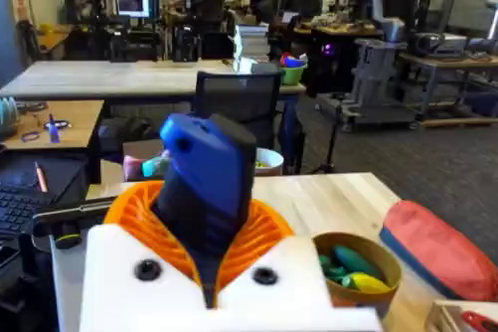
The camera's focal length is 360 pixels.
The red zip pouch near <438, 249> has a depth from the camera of 62.9 cm.
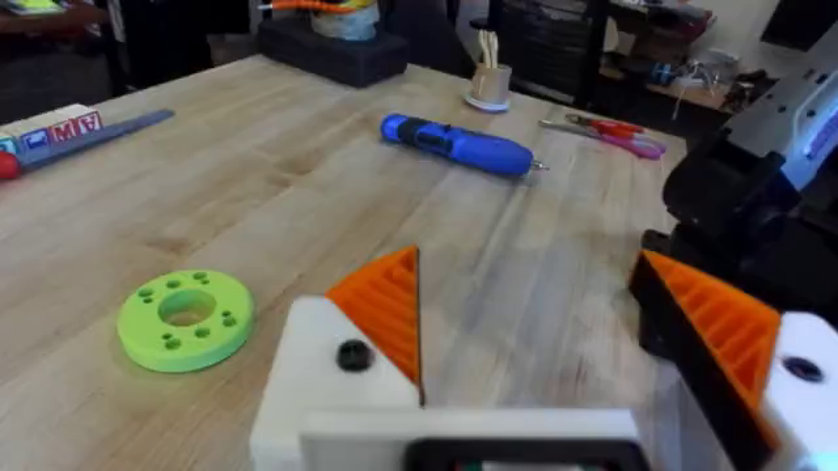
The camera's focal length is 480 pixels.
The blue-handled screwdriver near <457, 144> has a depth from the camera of 61.2 cm.
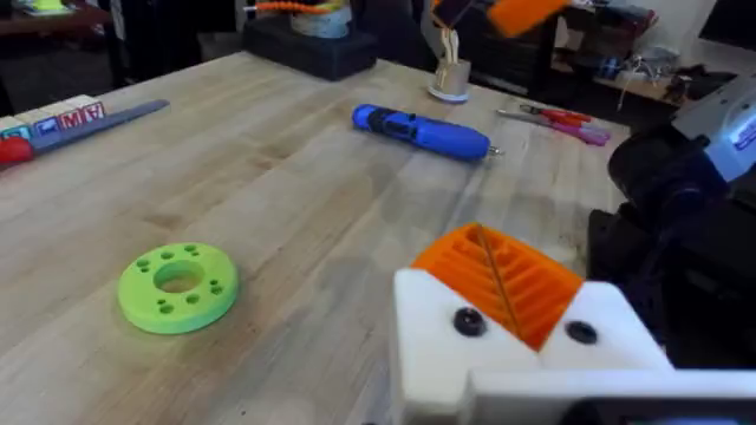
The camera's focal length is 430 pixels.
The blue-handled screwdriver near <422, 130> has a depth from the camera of 61.2 cm.
